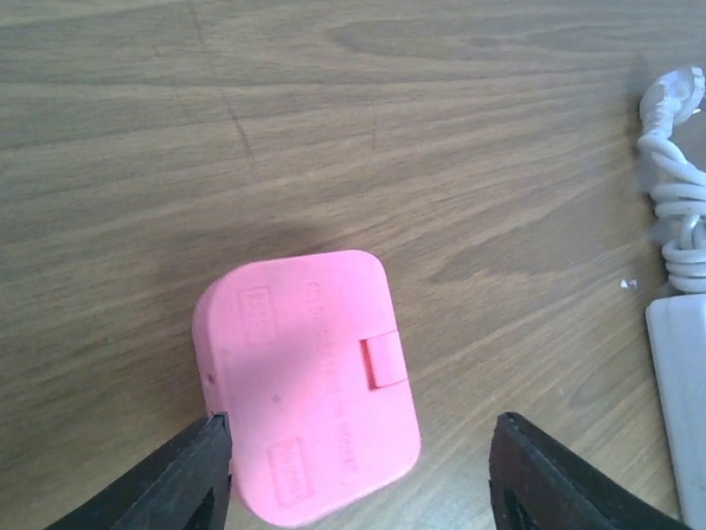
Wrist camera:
how far away is the point at <669, 216> from the pink plug at <305, 380>
(A) 14 cm (B) 8 cm (C) 23 cm (D) 39 cm
C
For this image, determine the depth of the pink plug at <305, 380>.
(A) 25 cm (B) 12 cm
B
Guess how far the point at <121, 219> is from the lens.
(A) 6 cm (B) 12 cm
B
Estimate depth: the point at <464, 506>.
(A) 15 cm (B) 3 cm (C) 9 cm (D) 5 cm
A
From this vantage point, how far off is the point at <491, 27>?
(A) 74 cm (B) 40 cm (C) 21 cm
C
farther from camera: the point at <126, 446> than the point at <669, 216>?
(A) Yes (B) No
B
